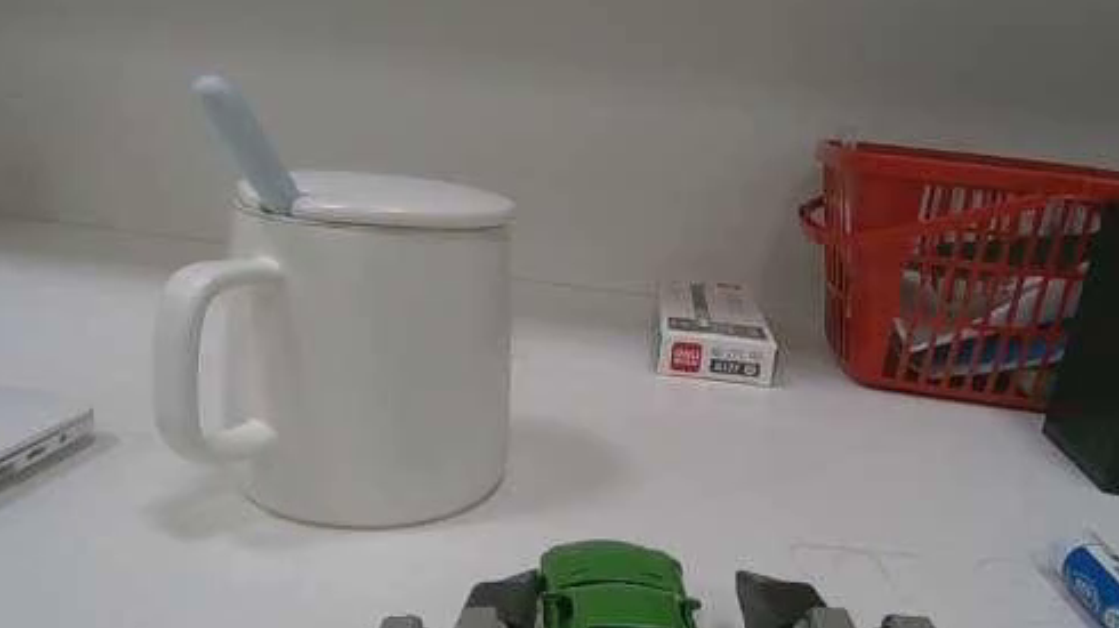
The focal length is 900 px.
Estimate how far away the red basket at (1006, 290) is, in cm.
43.7
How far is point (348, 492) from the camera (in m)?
0.258
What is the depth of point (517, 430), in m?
0.353
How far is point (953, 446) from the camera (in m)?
0.387
